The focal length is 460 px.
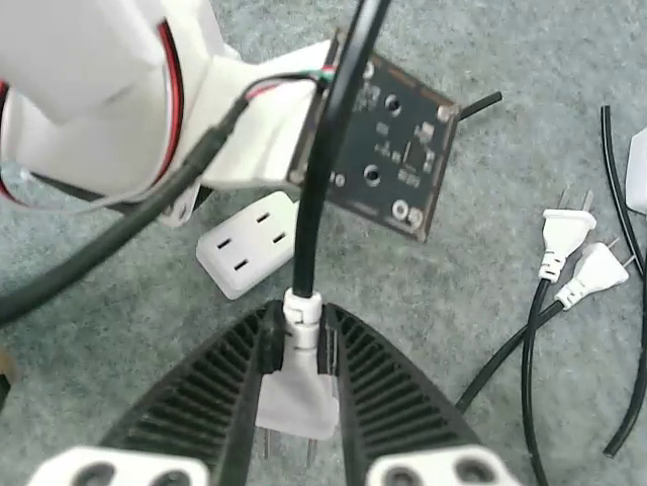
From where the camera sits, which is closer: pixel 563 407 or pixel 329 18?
pixel 563 407

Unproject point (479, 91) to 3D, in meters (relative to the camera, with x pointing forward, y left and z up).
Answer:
(0.269, -0.094, 0.085)

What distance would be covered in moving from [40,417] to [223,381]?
14.7cm

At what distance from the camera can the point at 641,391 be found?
238 millimetres

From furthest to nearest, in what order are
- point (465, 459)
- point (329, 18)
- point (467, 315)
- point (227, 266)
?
point (329, 18)
point (467, 315)
point (227, 266)
point (465, 459)

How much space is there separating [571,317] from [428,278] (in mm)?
80

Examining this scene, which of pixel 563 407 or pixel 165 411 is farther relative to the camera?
pixel 563 407

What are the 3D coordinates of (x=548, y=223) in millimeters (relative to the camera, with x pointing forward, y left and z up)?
(246, -123, 8)

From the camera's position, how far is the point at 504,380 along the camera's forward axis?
0.232m

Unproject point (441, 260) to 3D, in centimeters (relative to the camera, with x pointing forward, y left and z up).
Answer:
(24.4, -6.5, -1.2)

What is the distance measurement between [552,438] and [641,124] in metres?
0.195

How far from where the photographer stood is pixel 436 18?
0.280m

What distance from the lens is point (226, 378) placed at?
97 millimetres

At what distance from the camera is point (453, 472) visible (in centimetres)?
7.2

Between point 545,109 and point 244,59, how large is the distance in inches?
7.06

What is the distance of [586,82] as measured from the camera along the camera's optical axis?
283 millimetres

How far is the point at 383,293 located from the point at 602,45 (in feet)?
0.718

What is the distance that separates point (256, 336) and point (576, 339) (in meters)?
0.201

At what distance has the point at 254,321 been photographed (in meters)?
0.120

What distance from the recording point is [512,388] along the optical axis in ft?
0.758

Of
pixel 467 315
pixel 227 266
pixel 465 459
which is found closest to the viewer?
pixel 465 459

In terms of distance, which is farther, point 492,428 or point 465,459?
point 492,428

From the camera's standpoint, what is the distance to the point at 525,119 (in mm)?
269
